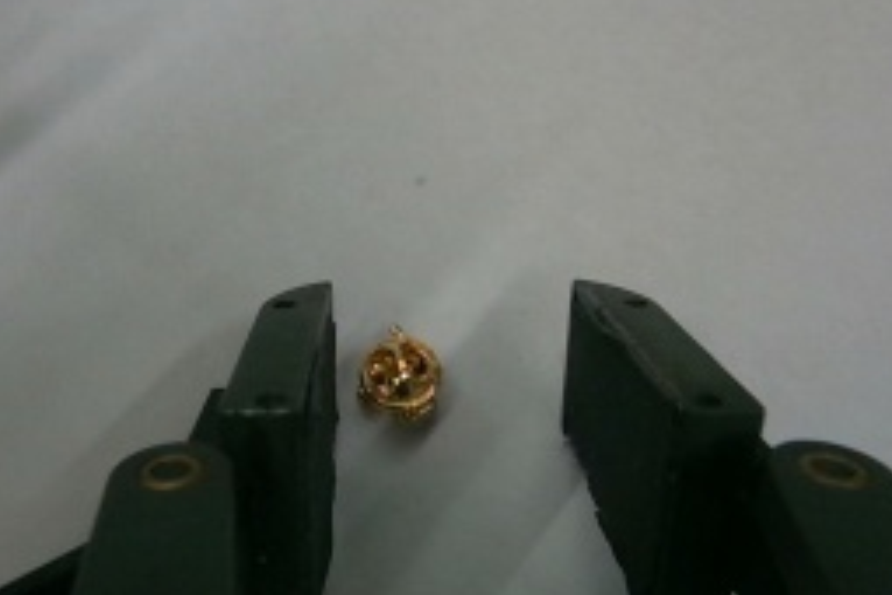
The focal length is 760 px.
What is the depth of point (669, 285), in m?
0.123
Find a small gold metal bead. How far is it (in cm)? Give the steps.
Position in the image: (400, 379)
Opposite edges: (385, 410), (420, 341)
Size in the image = √((420 - 385)² + (410 - 341)²) = 77 px
Real size ≈ 1.1 cm
Depth = focal length · real size / size in the image = 760 · 1.1 / 77 = 10.9 cm
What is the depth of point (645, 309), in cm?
8.8
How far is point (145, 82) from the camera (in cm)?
13.7
